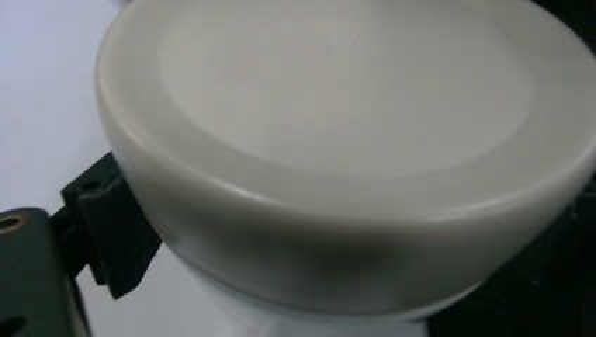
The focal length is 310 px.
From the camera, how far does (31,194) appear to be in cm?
21.0

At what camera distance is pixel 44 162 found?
228mm

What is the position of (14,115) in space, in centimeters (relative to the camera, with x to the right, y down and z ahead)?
(-23.7, -4.4, 25.3)

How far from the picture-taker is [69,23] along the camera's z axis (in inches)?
13.88

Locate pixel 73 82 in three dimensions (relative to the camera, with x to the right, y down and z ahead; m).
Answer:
(-0.215, -0.083, 0.289)

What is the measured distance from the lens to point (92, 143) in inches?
9.62

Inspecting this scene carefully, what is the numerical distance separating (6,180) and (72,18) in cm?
24.3

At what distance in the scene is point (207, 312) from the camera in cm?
17.6

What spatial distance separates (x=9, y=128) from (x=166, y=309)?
20.7 centimetres

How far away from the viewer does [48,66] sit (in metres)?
0.300

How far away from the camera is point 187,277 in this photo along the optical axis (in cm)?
18.8

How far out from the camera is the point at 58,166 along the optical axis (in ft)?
0.746

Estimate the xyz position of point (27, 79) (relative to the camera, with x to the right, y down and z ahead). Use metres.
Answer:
(-0.254, -0.084, 0.284)

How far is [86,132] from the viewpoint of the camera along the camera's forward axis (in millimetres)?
251
